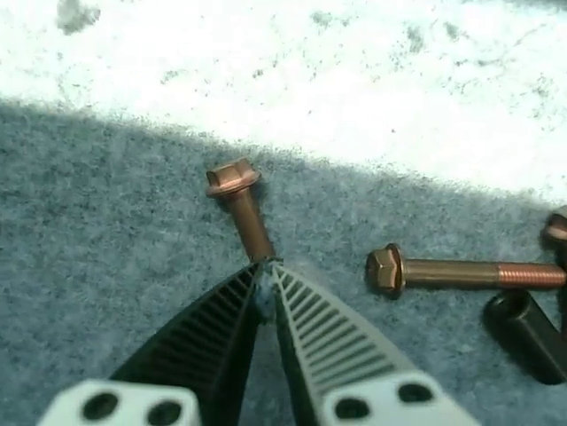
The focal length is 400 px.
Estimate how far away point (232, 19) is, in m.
0.143
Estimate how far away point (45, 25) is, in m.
0.142
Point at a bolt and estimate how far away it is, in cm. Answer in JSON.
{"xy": [231, 181], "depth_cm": 13.6}
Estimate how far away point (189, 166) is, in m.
0.151
